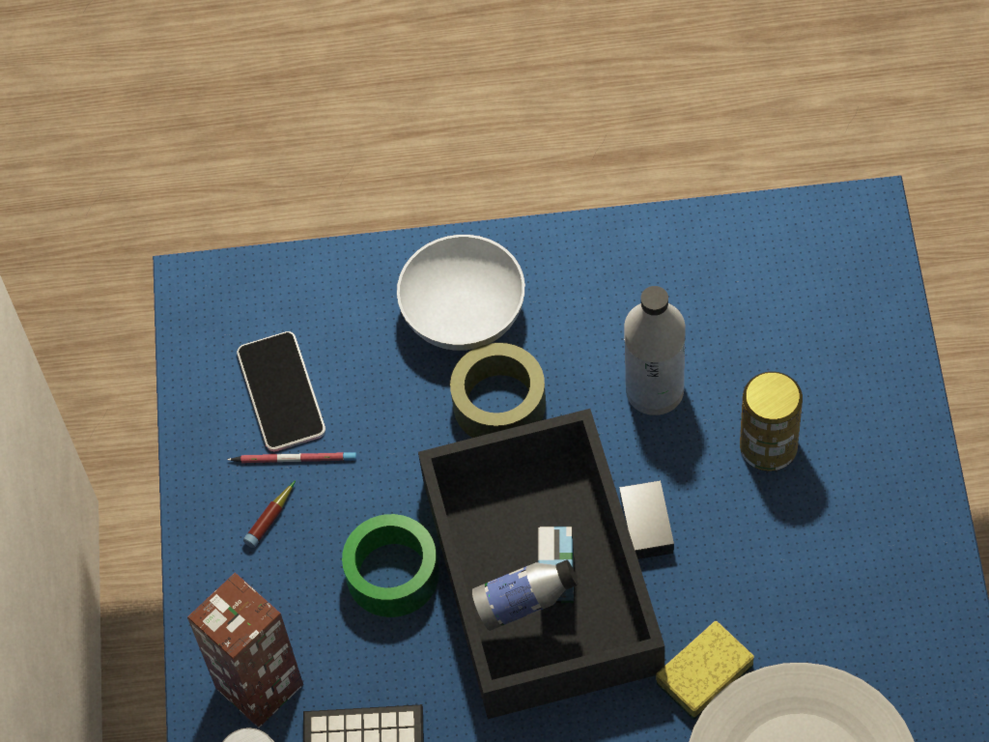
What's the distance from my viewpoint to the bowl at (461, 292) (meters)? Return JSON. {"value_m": 3.02}
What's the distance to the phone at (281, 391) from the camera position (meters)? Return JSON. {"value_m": 2.96}
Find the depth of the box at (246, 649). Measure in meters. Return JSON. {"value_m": 2.61}
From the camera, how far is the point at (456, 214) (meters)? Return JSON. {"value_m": 3.85}
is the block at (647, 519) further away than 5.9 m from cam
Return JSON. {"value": false}
